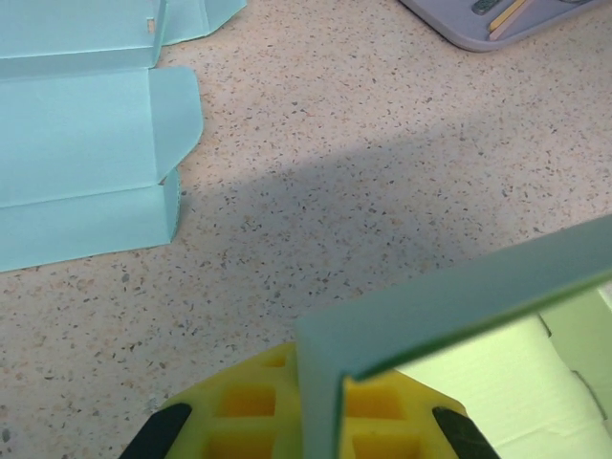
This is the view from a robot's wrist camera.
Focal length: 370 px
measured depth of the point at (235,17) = 32.6 cm
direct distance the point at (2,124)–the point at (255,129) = 16.3 cm
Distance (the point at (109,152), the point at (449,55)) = 28.9 cm
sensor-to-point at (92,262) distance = 21.1 cm
